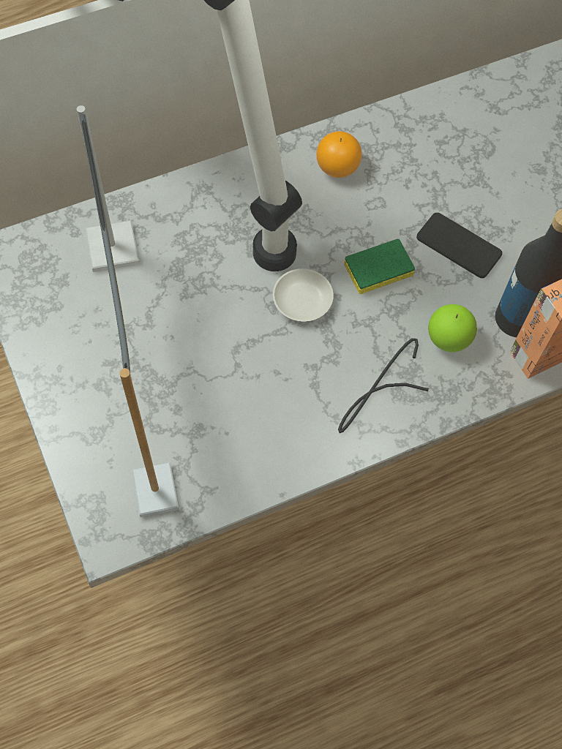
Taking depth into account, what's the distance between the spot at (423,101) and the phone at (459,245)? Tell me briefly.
0.33 m or so.

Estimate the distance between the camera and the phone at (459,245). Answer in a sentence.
The phone at (459,245) sits about 1.81 m away.

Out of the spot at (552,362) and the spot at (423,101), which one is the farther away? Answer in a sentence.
I'd go with the spot at (423,101).

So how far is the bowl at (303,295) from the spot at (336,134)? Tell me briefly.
Roughly 0.30 m.

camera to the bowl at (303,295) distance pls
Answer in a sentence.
It's roughly 1.76 m from the lens.

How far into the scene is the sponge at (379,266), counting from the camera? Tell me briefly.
Estimated at 1.76 m.

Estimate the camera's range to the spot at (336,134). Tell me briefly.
Maybe 1.82 m.

